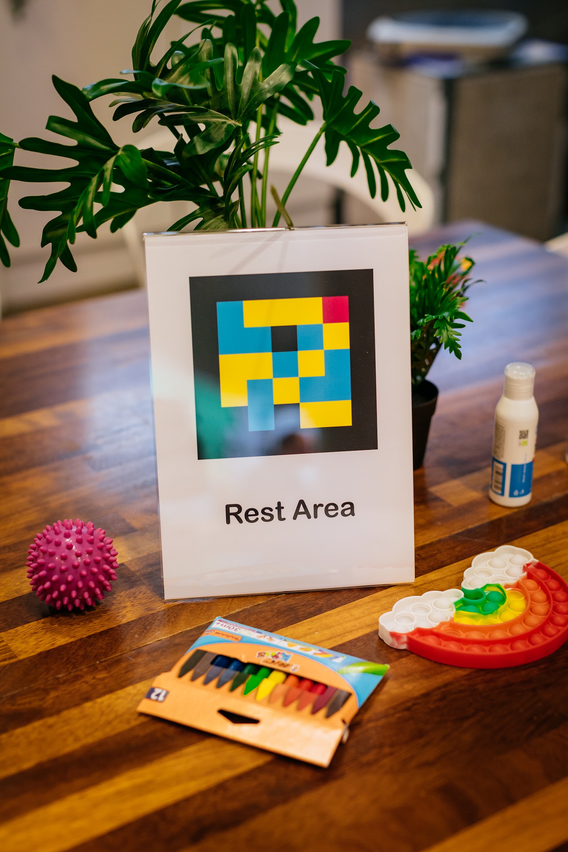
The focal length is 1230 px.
**Could you tell me whether the pink spiky massage ball @ (72, 564) would fit into a gap 200 mm wide?
1: No 2: Yes**
2

**how wide the white hand sanitiser bottle @ (514, 439) is?
1: 36 mm 2: 51 mm**
1

**Camera-wise, the black plant pot @ (422, 419) or the crayon box @ (264, 691), which is closer?
1: the black plant pot 2: the crayon box**
2

**How far is the white hand sanitiser bottle @ (514, 439) from me, looking through this camera?
1: 1071 mm 2: 3109 mm 3: 5298 mm 4: 1825 mm**
1

**Which of these is bigger in the real scene: the black plant pot @ (422, 419) or the crayon box @ (264, 691)?
1: the crayon box 2: the black plant pot**
1

**Give me the longest visible dimension of the white hand sanitiser bottle @ (514, 439).
1: 780 mm 2: 125 mm 3: 424 mm 4: 230 mm**
2

